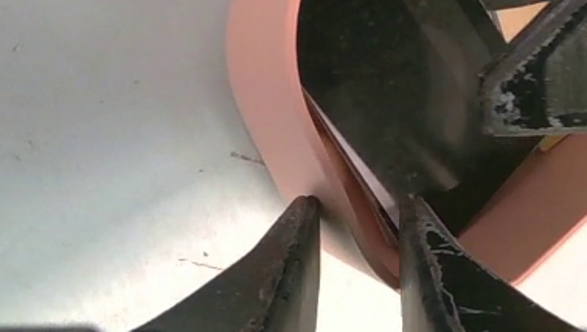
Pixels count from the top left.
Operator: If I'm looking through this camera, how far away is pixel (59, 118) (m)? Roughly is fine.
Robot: ~0.15 m
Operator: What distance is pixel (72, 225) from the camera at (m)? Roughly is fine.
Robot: ~0.15 m
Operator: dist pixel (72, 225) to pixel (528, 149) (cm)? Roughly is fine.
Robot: ~13 cm
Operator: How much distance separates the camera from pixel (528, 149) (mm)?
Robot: ~194 mm
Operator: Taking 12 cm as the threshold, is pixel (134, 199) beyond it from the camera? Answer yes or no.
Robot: yes
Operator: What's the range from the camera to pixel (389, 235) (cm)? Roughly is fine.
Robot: ~15 cm
